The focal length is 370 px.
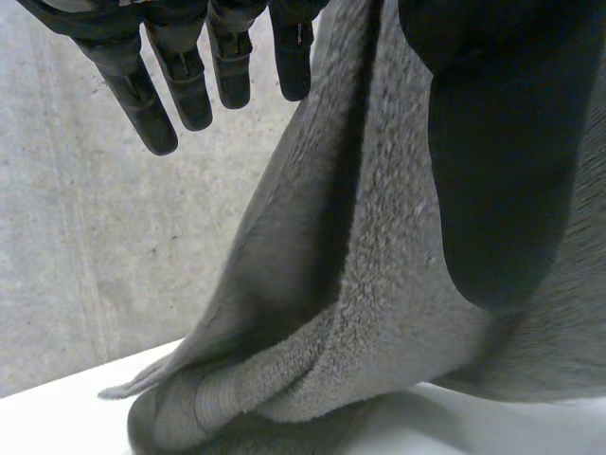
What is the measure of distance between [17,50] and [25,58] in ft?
0.039

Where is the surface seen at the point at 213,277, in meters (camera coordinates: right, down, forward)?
(-0.160, 0.082, 0.658)

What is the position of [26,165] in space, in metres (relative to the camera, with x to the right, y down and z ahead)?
(-0.389, -0.091, 0.516)

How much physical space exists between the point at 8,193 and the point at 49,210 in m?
0.051

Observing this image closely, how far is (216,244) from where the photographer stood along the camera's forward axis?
665 mm

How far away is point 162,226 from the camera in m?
0.615

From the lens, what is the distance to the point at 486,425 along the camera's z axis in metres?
0.356

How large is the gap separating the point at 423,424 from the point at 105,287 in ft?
1.560

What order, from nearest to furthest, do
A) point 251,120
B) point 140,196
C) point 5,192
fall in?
point 5,192
point 140,196
point 251,120

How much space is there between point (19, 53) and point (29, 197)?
204 millimetres

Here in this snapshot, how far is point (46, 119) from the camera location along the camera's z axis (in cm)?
53.3

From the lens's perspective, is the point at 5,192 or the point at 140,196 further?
the point at 140,196

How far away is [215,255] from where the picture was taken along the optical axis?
2.175 ft

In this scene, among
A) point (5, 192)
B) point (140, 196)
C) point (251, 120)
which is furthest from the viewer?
point (251, 120)

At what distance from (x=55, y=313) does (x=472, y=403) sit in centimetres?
55.2

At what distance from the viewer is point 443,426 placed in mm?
359

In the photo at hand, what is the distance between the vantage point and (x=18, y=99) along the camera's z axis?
516 mm

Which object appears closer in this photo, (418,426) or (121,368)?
(418,426)

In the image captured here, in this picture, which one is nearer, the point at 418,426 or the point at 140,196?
the point at 418,426

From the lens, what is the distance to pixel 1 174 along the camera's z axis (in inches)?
19.67

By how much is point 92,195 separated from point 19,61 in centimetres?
20.6

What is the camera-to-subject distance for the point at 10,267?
0.499 m

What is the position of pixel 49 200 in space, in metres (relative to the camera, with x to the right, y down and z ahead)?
(-0.365, -0.043, 0.529)
